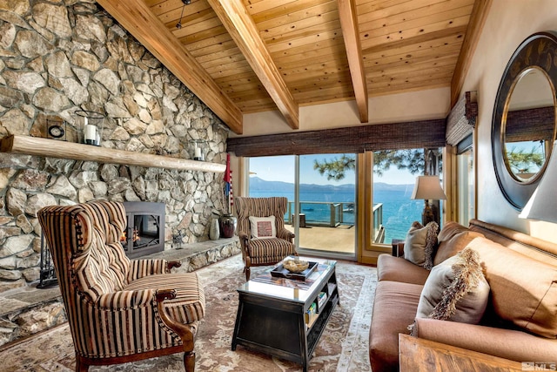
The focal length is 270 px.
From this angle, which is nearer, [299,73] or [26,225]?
[26,225]

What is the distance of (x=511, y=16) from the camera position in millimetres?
2061

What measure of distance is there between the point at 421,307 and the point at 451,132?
288 centimetres

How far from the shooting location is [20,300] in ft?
7.35

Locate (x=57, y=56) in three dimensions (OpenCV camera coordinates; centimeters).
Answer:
(-237, -139, 286)

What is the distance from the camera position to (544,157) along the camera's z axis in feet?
5.09

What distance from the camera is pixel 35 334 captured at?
2172mm

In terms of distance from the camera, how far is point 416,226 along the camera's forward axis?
3.00 m

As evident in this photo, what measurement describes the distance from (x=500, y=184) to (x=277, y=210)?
2.77 metres

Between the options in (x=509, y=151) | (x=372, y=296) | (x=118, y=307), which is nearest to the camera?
(x=118, y=307)

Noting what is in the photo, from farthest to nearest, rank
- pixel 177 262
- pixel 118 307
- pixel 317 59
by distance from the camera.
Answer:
pixel 317 59
pixel 177 262
pixel 118 307

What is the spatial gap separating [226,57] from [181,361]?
12.5ft

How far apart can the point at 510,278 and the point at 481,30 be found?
2719 millimetres

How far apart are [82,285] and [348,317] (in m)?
2.14

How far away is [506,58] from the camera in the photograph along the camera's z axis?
2125 mm

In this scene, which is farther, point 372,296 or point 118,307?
point 372,296

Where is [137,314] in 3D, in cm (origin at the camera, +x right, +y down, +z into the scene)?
(-83, 75, 157)

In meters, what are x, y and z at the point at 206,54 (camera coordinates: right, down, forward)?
(-1.08, -1.98, 4.03)

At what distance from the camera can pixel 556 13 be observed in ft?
4.90

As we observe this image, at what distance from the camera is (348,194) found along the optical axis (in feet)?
15.3

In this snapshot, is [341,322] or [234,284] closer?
[341,322]

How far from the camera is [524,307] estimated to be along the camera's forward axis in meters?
1.08

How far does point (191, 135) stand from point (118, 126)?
4.14 feet
